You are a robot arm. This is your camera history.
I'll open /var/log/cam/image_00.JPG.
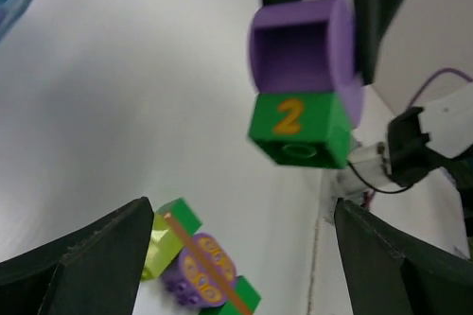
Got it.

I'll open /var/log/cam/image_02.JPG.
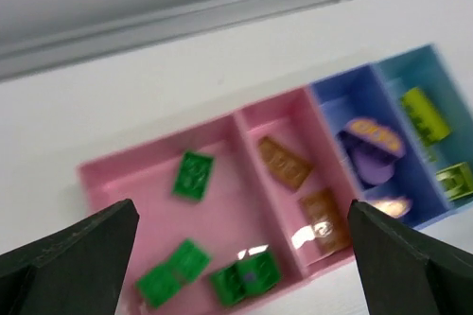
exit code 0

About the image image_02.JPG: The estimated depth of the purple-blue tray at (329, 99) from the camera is 425 millimeters.
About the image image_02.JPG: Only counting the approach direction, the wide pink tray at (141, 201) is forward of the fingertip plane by 132 millimeters.
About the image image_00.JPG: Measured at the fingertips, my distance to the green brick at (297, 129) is 41 millimeters.
